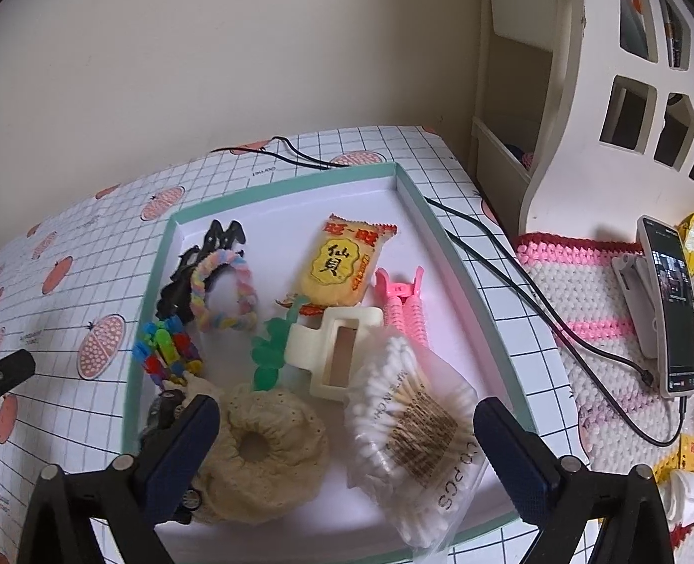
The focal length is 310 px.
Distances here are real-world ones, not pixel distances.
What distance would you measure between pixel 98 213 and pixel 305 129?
357mm

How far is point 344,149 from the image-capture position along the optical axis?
366 mm

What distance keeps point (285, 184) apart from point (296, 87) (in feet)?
0.755

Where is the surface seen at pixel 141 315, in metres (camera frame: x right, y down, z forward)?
(-0.148, 0.021, 0.185)

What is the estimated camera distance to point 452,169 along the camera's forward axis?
322mm

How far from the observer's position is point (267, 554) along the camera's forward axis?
109mm

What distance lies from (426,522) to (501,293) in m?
0.168

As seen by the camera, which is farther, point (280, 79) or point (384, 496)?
point (280, 79)

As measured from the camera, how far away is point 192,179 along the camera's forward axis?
1.202 feet

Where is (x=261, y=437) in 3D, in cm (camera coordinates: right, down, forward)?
(-4.6, 8.3, 14.6)

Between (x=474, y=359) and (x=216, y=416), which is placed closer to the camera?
(x=216, y=416)

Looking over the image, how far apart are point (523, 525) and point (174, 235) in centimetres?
34.8

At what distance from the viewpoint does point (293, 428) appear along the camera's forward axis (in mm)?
142

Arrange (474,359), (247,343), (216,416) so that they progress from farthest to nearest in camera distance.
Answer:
(247,343) > (474,359) > (216,416)

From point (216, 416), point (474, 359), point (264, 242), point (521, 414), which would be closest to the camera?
point (216, 416)

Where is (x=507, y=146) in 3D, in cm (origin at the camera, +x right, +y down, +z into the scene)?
(25.7, -22.4, 41.4)

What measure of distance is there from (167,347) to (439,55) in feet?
1.588

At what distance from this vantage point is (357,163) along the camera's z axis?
0.337m

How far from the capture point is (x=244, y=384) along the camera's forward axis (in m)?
0.160

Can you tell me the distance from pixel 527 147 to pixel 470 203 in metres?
0.299

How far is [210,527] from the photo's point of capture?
0.388 ft

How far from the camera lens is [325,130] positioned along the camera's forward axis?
440 mm

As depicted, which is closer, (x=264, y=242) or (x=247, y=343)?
(x=247, y=343)
